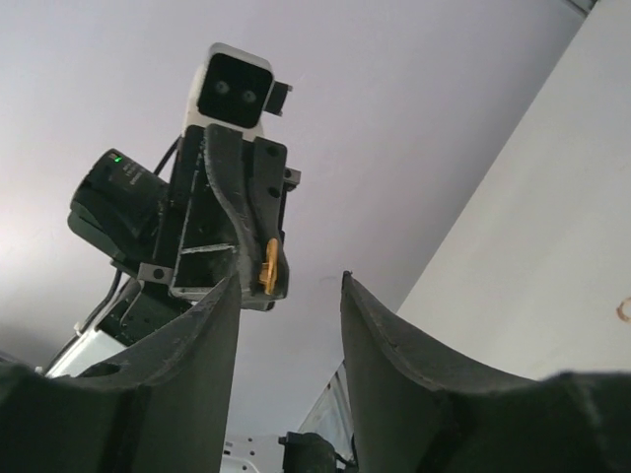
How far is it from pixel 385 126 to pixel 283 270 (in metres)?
0.597

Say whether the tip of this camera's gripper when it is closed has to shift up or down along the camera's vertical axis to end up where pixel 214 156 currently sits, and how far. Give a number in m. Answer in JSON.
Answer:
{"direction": "up", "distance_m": 0.061}

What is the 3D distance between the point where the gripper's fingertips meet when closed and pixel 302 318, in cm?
66.5

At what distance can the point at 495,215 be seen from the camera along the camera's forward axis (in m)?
0.626

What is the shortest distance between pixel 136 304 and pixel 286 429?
647 millimetres

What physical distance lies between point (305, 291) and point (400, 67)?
1.365 feet

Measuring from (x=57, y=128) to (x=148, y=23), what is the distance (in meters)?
0.218

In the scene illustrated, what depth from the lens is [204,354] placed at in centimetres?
8.4

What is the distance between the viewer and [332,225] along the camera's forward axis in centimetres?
75.5

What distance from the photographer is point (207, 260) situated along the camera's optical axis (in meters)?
0.221

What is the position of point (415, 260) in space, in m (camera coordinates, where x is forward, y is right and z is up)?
(0.794, 0.183, -0.045)

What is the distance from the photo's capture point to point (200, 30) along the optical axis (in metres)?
0.639

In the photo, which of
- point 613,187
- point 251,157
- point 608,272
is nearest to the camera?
point 251,157

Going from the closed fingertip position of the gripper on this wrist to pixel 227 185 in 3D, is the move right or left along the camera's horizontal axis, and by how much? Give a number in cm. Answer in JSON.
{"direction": "left", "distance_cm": 3.6}

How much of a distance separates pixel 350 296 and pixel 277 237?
0.237 ft

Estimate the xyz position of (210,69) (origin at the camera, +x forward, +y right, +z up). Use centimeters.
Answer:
(25.5, -6.4, 10.1)

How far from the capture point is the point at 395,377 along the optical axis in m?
0.070

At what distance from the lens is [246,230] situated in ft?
0.607

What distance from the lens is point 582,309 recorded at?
0.426m

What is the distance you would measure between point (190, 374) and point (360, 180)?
683 millimetres

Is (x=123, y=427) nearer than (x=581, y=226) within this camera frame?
Yes

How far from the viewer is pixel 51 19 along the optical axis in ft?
1.985

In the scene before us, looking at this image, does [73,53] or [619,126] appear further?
[73,53]

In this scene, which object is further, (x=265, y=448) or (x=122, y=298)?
(x=265, y=448)

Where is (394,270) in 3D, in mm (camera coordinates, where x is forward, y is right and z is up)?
(795, 145, -63)

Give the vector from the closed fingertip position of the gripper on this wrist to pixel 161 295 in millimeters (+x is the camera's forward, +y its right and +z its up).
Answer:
(175, -111, -29)

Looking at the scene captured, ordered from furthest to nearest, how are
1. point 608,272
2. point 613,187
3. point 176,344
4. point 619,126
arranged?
point 619,126
point 613,187
point 608,272
point 176,344
